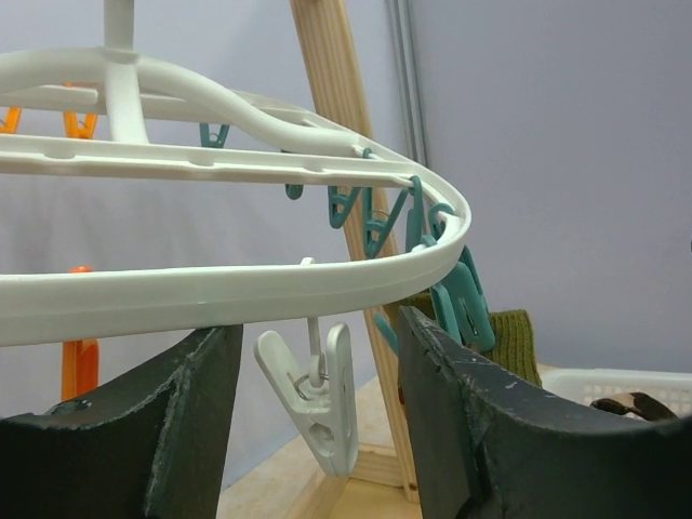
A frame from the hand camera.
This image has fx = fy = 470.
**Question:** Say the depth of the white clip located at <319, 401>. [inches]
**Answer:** 6.0

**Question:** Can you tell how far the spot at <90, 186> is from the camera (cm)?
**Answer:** 49.5

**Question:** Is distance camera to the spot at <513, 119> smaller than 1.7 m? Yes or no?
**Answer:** yes

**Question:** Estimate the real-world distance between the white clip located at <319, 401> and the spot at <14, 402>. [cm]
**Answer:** 45.6

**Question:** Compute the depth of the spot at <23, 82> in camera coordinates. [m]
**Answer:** 0.233

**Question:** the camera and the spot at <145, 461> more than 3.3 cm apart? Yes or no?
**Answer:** yes

